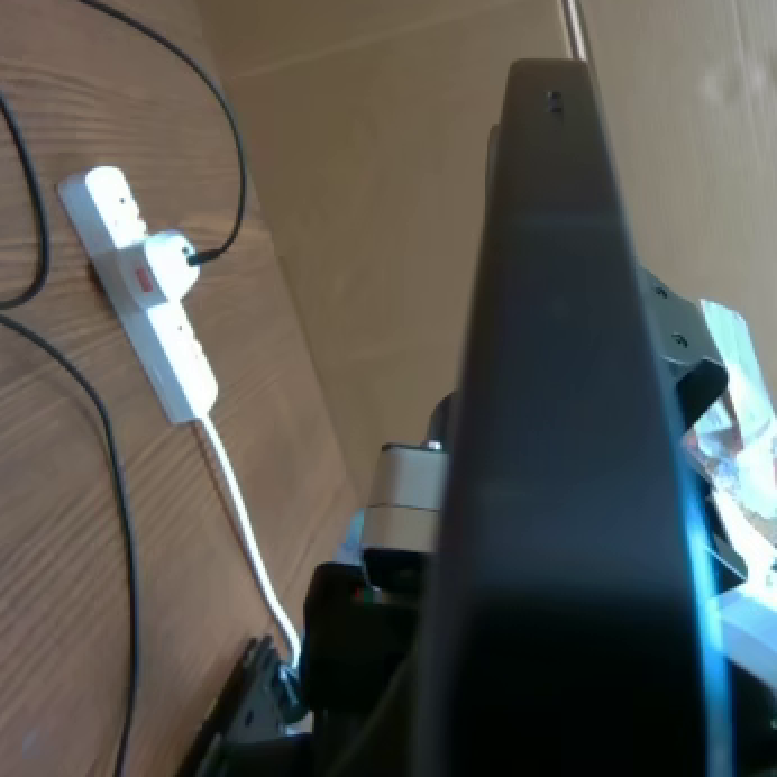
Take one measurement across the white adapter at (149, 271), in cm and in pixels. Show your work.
Real size: about 20.0 cm
Edge pixels: (99, 169), (213, 401)
Apparent size = sqrt((213 - 99)^2 + (401 - 169)^2) = 258 px
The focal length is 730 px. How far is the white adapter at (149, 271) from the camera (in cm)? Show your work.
Depth = focal length * real size / apparent size = 730 * 20.0 / 258 = 56.6 cm
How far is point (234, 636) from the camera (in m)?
0.612
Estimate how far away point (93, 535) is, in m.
0.468
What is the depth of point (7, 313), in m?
0.440
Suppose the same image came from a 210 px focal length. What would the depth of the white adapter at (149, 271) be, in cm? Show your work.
Depth = focal length * real size / apparent size = 210 * 20.0 / 258 = 16.3 cm
